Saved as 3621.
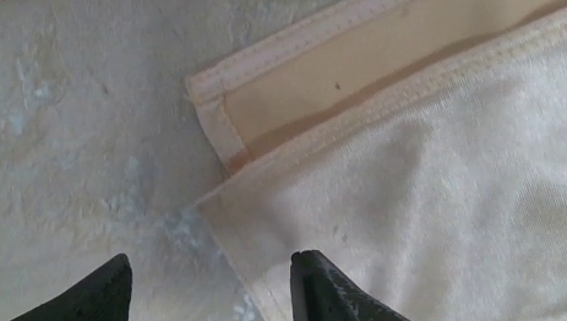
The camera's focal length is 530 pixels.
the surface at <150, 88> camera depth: 0.144 m
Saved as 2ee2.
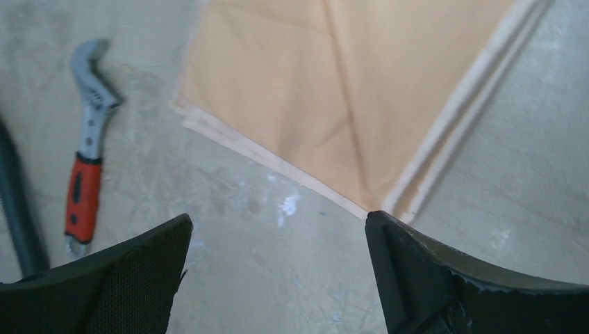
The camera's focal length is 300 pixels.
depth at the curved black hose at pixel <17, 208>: 0.362 m
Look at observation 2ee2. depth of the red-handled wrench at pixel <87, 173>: 0.324 m
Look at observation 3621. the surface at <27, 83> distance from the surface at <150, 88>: 0.035 m
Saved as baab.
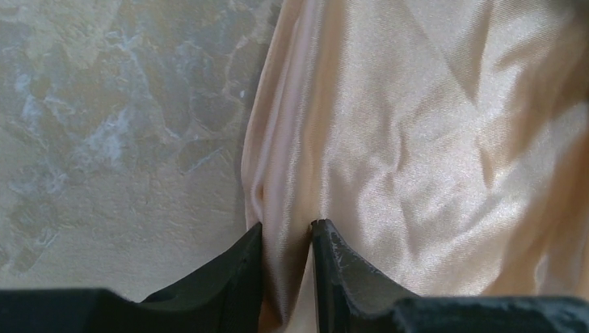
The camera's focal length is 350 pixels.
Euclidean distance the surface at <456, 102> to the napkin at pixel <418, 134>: 0.023 m
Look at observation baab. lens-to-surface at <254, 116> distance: 0.146 m
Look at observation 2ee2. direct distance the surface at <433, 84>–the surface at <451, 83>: 0.011 m
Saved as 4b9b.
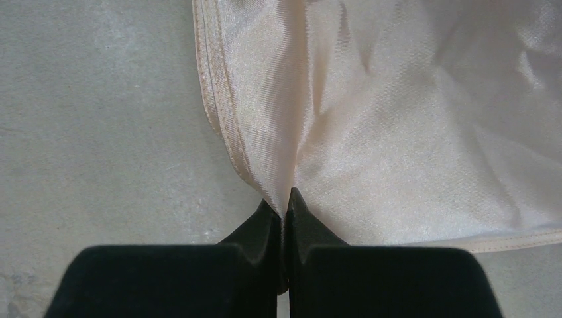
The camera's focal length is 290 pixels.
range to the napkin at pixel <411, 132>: 0.158 m
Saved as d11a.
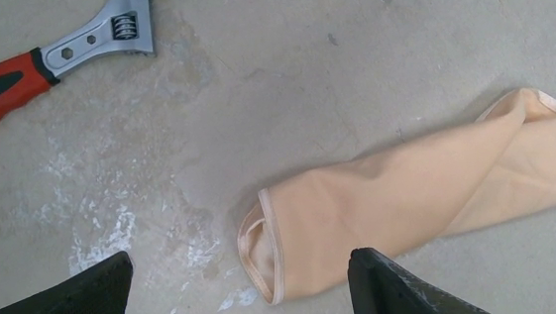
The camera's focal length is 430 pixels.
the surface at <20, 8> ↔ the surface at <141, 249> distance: 0.206 m
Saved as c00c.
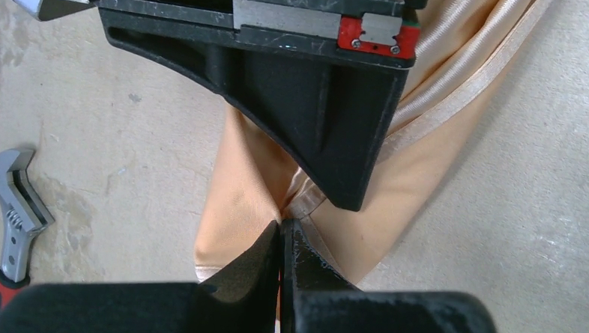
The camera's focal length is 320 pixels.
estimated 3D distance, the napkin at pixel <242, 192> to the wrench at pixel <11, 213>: 0.235 m
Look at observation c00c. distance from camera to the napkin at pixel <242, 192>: 0.154 m
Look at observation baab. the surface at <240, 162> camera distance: 0.150 m
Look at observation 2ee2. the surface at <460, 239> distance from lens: 0.228 m
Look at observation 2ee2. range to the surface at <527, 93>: 0.198 m
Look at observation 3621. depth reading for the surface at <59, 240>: 0.161 m
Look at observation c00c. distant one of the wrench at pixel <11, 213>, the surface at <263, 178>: The wrench at pixel <11, 213>
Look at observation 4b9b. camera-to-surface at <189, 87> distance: 0.151 m
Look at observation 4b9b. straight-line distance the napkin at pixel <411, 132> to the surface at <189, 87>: 0.122 m
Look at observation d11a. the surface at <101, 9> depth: 0.330 m
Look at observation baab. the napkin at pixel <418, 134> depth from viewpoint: 0.152 m
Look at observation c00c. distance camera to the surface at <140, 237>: 0.232 m
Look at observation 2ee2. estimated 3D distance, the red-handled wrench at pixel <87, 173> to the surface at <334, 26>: 0.299 m
